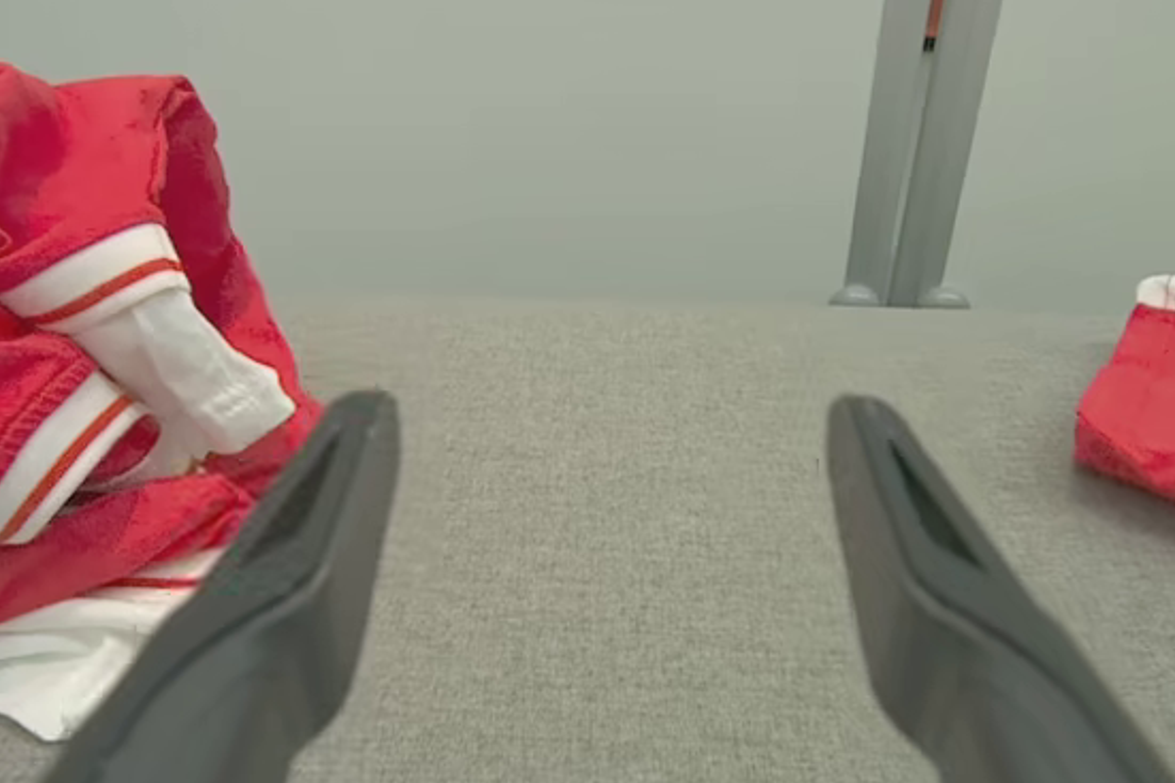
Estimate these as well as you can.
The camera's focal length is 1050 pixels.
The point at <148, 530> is 30 millimeters above the work surface.
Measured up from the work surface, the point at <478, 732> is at 0 millimeters.
